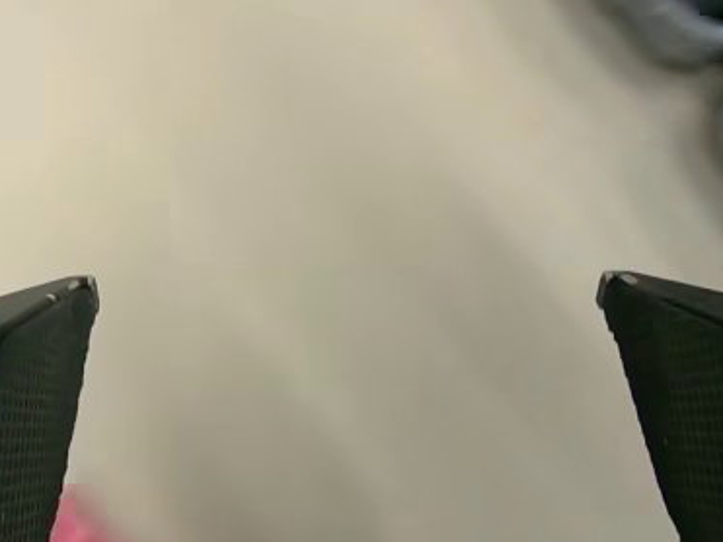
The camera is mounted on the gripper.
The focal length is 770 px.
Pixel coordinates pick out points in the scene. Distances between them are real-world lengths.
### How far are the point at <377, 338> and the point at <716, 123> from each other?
11 centimeters.

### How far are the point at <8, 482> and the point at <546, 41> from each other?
17 centimeters.

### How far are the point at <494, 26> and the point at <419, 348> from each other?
9 centimeters.

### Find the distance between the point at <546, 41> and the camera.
20 centimeters.

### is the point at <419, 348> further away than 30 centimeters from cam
No.

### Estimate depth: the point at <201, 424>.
16 centimeters.

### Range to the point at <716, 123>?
20 centimeters.

